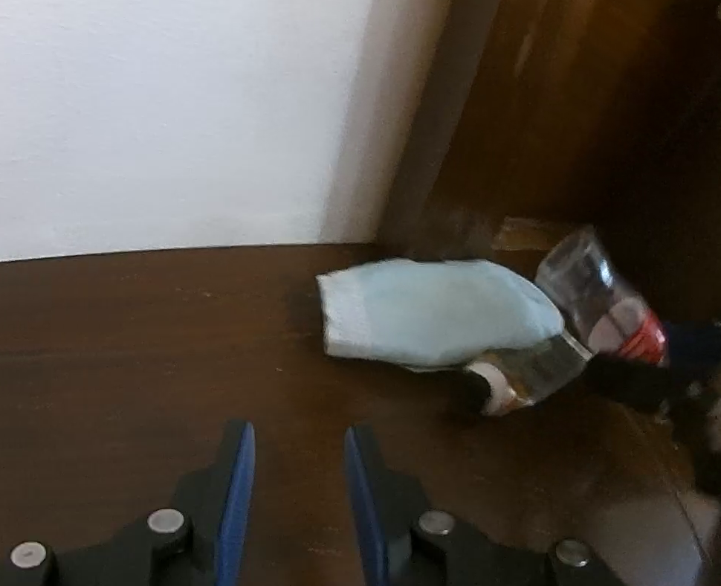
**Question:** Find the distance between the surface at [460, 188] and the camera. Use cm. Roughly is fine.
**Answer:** 22 centimetres, roughly.

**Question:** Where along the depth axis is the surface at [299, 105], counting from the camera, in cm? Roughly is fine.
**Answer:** Close to 20 centimetres.

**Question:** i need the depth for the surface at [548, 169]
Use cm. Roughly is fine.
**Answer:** Somewhere near 24 centimetres.

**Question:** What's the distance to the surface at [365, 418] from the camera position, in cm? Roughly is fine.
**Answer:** It's 17 centimetres away.

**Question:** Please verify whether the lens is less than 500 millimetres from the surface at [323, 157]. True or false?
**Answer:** True

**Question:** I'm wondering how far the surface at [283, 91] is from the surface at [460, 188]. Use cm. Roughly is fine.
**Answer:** Around 10 centimetres, point to point.

